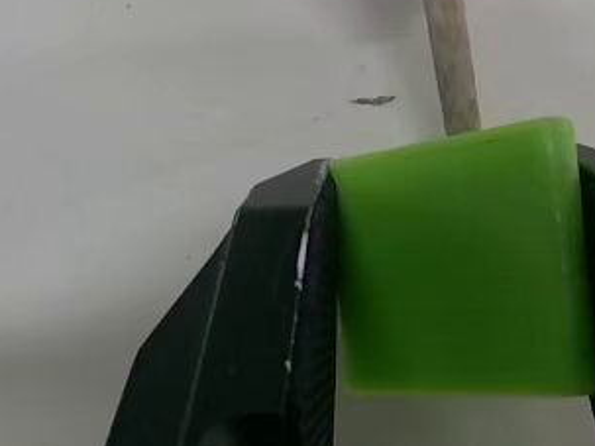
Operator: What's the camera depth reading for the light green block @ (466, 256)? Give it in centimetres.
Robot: 8.2cm, roughly.
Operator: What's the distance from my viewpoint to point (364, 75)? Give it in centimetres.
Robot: I'd estimate 11.1cm.
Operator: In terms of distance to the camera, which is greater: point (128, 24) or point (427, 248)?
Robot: I'd go with point (128, 24).
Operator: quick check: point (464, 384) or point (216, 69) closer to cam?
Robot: Point (464, 384) is nearer the lens.
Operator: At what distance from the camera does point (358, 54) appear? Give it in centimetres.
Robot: It's about 11.1cm away.
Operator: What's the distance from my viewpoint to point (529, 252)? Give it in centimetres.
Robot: Looks like 7.9cm.
